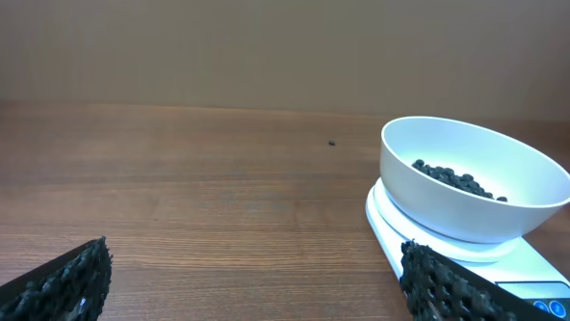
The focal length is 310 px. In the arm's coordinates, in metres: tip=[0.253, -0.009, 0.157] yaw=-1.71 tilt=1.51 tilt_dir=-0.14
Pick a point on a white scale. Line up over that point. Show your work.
White scale: at (506, 262)
Going straight down, the gripper lands: below the image
Error right in the image: about 0.239 m
Error up in the image: about 0.137 m
Image right, in the arm's axes = (cos(yaw), sin(yaw)) = (cos(-1.71), sin(-1.71)) = (-0.139, -0.990)
Image up, in the arm's axes = (-sin(yaw), cos(yaw)) = (0.990, -0.139)
Move = error right * image right + error up * image up = 0.239 * (-0.139, -0.990) + 0.137 * (0.990, -0.139) = (0.102, -0.256) m
New position = tip + move = (0.253, -0.009) + (0.102, -0.256) = (0.355, -0.265) m
Distance to move = sqrt(0.102^2 + (-0.256)^2) = 0.276 m
Already lined up (within 0.02 m)? 0.276 >= 0.02, so no
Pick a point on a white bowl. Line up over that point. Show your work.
White bowl: at (515, 172)
Going straight down, the gripper lands: below the image
Error right in the image: about 0.281 m
Error up in the image: about 0.216 m
Image right, in the arm's axes = (cos(yaw), sin(yaw)) = (cos(-1.71), sin(-1.71)) = (-0.139, -0.990)
Image up, in the arm's axes = (-sin(yaw), cos(yaw)) = (0.990, -0.139)
Move = error right * image right + error up * image up = 0.281 * (-0.139, -0.990) + 0.216 * (0.990, -0.139) = (0.175, -0.308) m
New position = tip + move = (0.253, -0.009) + (0.175, -0.308) = (0.428, -0.317) m
Distance to move = sqrt(0.175^2 + (-0.308)^2) = 0.354 m
Already lined up (within 0.02 m)? 0.354 >= 0.02, so no
